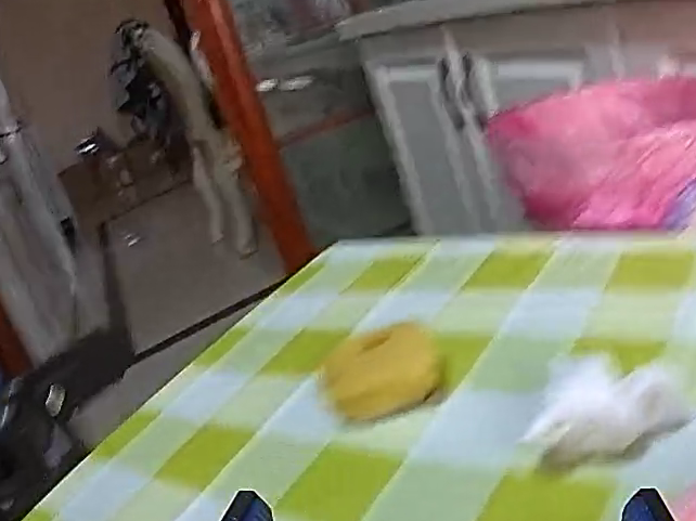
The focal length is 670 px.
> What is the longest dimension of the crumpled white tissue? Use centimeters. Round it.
7
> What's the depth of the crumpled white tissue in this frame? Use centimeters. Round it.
29
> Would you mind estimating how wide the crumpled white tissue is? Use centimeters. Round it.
5
